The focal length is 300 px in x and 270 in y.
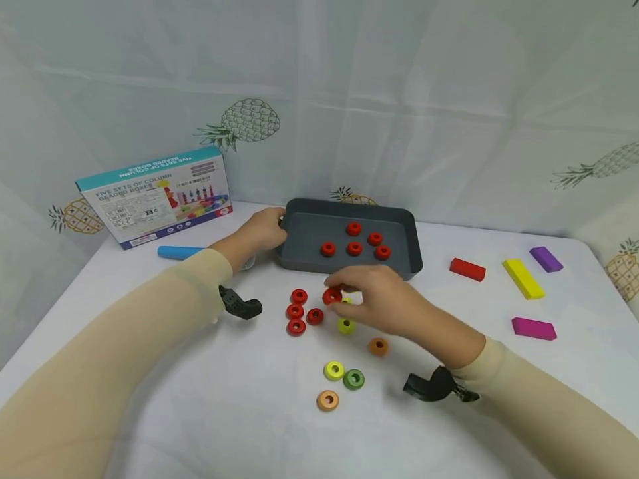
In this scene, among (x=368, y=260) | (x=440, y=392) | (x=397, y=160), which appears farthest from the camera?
(x=368, y=260)

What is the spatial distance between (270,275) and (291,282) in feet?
0.137

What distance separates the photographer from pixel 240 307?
0.417 metres

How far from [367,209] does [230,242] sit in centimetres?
33.5

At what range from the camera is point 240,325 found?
48.3 centimetres

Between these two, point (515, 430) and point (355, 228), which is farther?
point (355, 228)

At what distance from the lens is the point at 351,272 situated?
1.268ft

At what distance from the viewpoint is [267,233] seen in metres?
0.477

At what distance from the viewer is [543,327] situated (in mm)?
512

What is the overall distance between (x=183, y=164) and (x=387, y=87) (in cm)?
34.7

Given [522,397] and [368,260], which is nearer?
[522,397]

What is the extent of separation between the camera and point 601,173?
53.1 centimetres

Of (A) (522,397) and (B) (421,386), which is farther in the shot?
(B) (421,386)

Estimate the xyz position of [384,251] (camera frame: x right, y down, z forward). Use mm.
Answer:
(125, 26, 587)

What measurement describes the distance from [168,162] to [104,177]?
3.78 inches

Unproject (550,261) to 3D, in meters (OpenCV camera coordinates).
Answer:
(0.463, 0.050, 0.613)

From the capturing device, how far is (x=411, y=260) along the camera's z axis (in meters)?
0.597

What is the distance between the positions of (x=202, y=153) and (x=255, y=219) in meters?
0.168

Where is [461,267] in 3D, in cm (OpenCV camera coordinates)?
(27.6, 6.0, 59.1)

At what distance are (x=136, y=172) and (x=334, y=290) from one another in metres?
0.370

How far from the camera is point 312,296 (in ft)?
1.698

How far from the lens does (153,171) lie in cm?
48.6

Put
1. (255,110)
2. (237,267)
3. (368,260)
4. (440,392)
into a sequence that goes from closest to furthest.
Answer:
1. (440,392)
2. (237,267)
3. (255,110)
4. (368,260)
